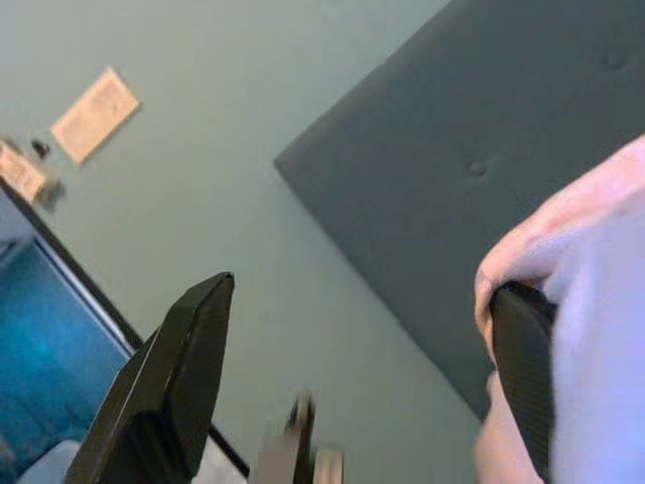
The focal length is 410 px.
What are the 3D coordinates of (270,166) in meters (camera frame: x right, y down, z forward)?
(-0.085, -0.116, 0.676)

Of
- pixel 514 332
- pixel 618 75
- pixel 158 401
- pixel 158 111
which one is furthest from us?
pixel 158 111

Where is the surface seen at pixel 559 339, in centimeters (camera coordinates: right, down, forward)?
(4.1, 1.8, 7.0)

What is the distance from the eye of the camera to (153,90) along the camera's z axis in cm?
69.0

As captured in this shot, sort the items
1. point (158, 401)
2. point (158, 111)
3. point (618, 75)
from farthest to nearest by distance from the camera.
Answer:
point (158, 111) > point (618, 75) > point (158, 401)

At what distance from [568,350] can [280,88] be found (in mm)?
661

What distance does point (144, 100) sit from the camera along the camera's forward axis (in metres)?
0.692

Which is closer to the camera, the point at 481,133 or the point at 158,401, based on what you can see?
the point at 158,401

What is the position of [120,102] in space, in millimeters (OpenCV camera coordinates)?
(-344, -229, 695)

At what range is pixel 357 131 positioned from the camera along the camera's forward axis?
580 mm

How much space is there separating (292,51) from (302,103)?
8.4 cm

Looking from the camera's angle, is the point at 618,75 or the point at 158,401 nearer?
the point at 158,401

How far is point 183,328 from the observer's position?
0.273 feet

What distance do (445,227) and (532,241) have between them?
0.499m

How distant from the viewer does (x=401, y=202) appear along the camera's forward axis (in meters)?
0.580

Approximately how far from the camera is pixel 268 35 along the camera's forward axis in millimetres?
659

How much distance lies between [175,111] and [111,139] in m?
0.128

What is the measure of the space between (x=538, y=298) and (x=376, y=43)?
629 millimetres

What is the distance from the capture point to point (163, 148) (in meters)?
0.697

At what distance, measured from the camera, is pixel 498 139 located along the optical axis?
0.563 metres

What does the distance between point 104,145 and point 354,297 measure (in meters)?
0.506

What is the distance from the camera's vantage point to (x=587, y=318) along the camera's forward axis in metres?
0.065
